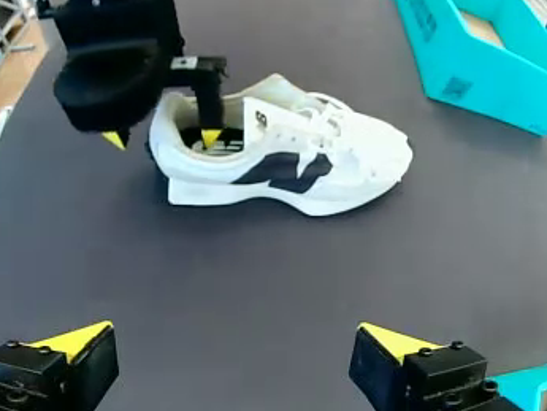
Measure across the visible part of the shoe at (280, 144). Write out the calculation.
Physical size ≈ 12.5 cm
Edges: (276, 199), (286, 79)
Size in the image = √((286 − 276)² + (199 − 79)²) = 120 px
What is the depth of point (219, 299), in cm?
33.1
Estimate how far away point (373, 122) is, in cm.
32.7
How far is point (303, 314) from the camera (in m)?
0.324
